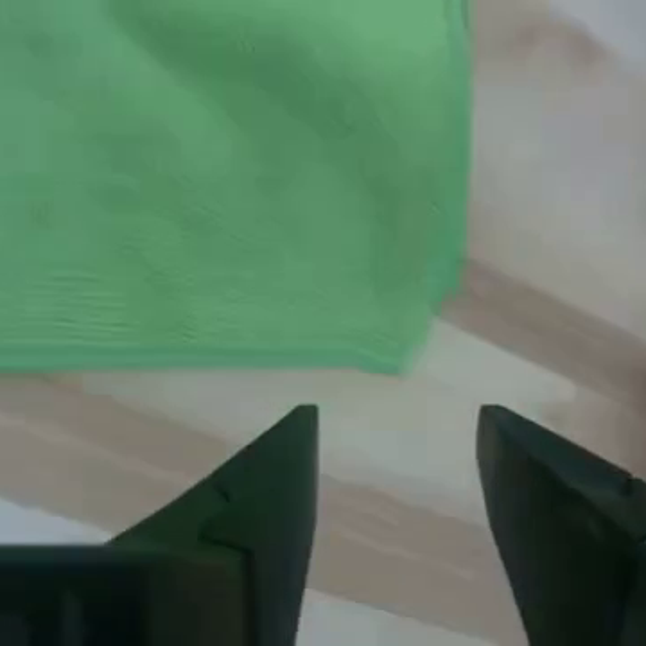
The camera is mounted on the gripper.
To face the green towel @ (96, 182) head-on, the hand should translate 72mm to the left and 38mm up.
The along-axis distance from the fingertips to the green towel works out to 51mm.
